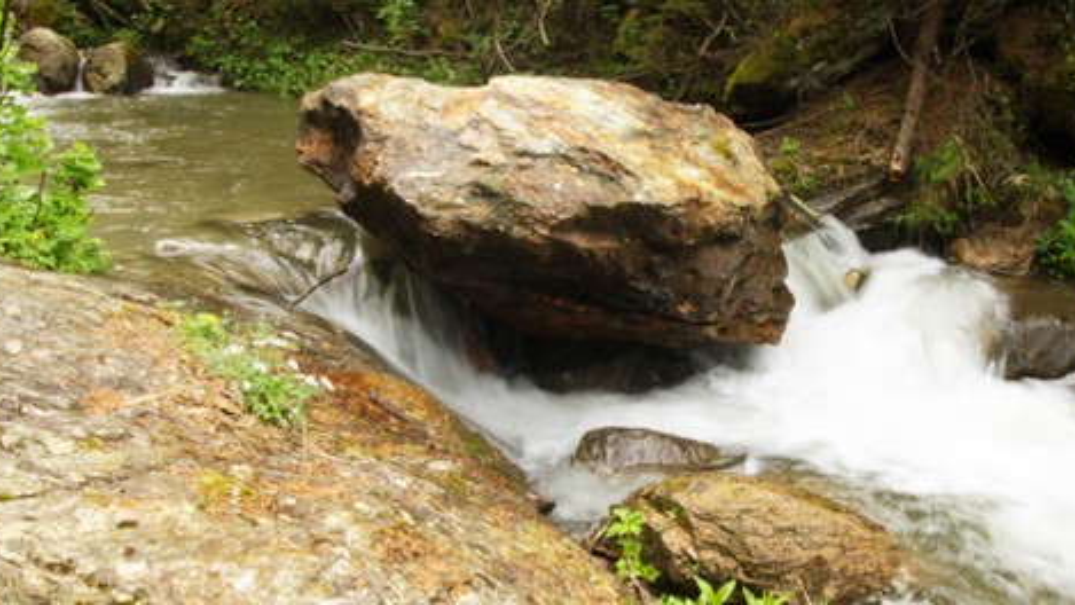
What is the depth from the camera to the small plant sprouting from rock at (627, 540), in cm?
376.0
